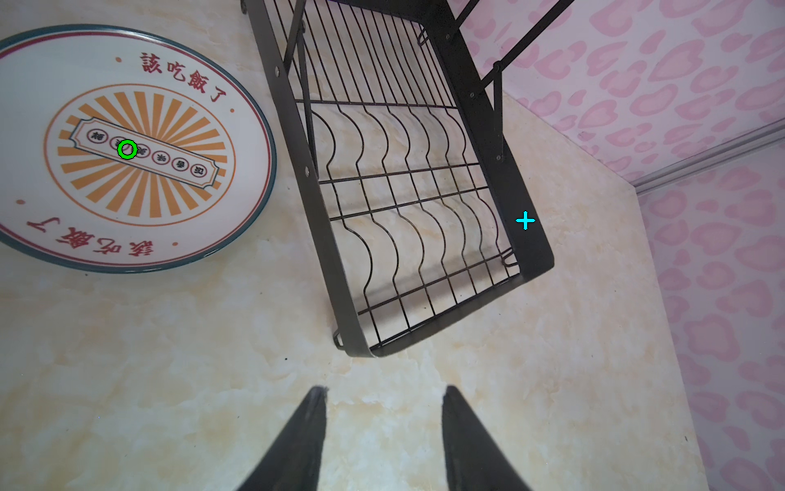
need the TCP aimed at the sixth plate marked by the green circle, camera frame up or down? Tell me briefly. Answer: The answer is up.
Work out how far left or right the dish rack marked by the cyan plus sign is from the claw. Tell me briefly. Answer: I'd say 19.2 centimetres right.
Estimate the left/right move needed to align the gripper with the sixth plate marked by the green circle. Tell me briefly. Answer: 21.1 centimetres left.
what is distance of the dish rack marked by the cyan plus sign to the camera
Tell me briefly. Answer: The dish rack marked by the cyan plus sign sits about 36.9 centimetres away.
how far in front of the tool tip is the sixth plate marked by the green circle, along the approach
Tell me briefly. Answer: 17.2 centimetres more.
